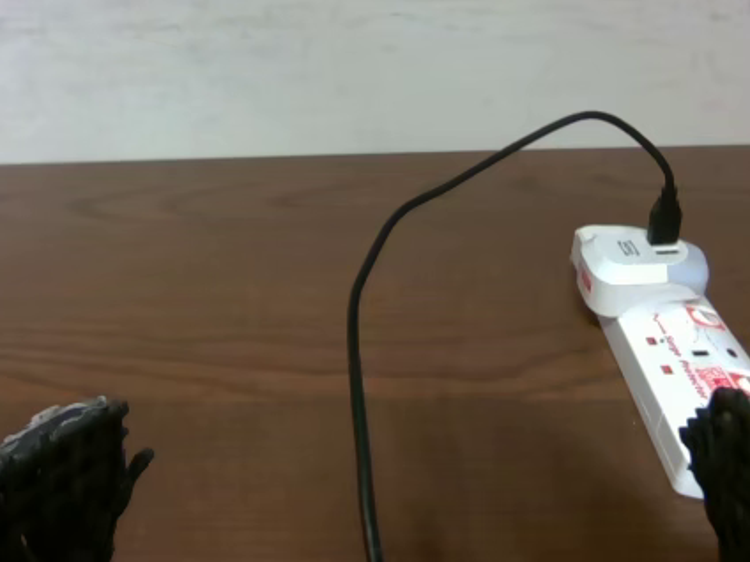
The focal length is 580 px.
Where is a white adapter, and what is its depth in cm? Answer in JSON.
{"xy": [641, 280], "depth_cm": 32.4}
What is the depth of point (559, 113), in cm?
59.0
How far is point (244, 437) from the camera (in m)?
0.300
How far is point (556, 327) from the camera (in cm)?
36.4
